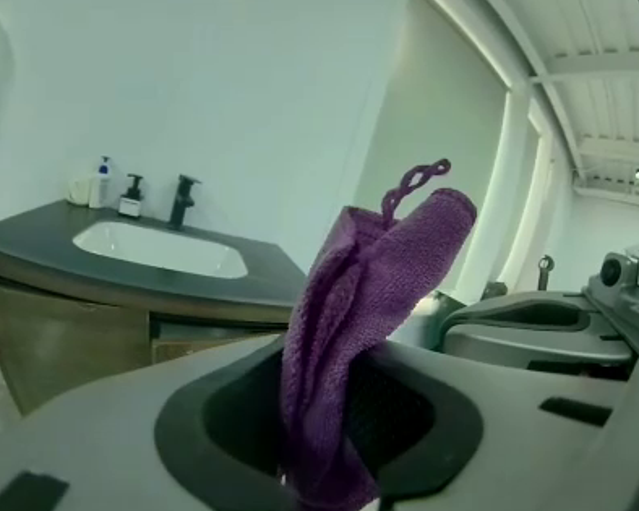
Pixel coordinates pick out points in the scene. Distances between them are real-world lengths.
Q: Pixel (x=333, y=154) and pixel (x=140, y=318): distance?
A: ~92.3 cm
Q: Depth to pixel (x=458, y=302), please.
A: ~139.8 cm
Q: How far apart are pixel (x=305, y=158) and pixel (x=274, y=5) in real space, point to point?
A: ~66.1 cm
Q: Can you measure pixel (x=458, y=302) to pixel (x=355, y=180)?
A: ~96.5 cm
